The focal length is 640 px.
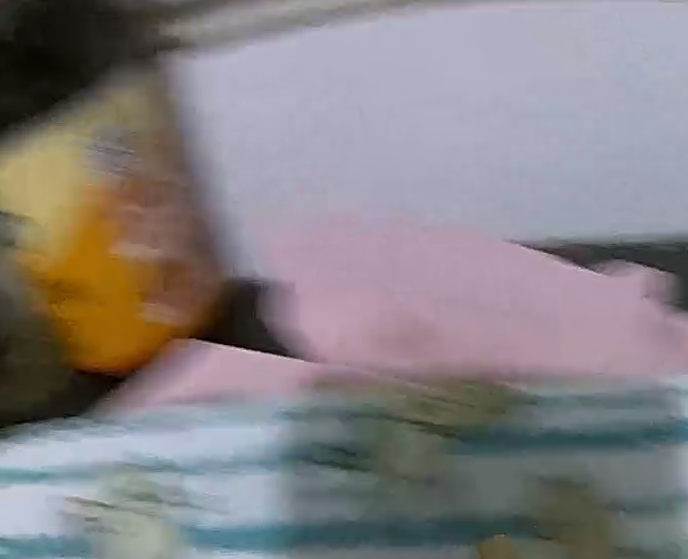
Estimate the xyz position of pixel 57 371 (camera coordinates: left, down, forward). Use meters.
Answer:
(0.115, 0.029, 0.232)

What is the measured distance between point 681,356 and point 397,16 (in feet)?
0.454

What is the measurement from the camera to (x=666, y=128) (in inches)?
7.84

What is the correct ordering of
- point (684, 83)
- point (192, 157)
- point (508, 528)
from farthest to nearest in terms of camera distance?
point (192, 157), point (684, 83), point (508, 528)

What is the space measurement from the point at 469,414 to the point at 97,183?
0.124m

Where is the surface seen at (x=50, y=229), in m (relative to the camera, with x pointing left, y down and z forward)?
(0.089, -0.019, 0.177)

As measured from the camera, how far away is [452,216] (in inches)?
9.00

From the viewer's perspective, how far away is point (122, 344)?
0.659 ft

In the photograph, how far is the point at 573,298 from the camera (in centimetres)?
17.2

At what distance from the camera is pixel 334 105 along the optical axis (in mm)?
214

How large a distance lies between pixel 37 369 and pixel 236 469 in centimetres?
12.9

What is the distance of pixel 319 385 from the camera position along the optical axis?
153 mm

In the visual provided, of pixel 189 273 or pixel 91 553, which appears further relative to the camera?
pixel 189 273

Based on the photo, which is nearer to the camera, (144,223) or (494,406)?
(494,406)

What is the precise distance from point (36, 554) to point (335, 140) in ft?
0.521

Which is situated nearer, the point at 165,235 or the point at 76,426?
the point at 76,426

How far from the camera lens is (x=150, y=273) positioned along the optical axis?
0.196m

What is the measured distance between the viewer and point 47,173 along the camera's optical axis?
0.552 feet

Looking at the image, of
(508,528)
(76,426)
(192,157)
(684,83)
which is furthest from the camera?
(192,157)

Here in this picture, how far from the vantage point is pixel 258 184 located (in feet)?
0.764

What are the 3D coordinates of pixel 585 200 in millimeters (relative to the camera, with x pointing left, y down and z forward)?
(-86, -31, 219)

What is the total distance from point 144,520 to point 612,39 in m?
0.197

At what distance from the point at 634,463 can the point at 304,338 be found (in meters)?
0.097
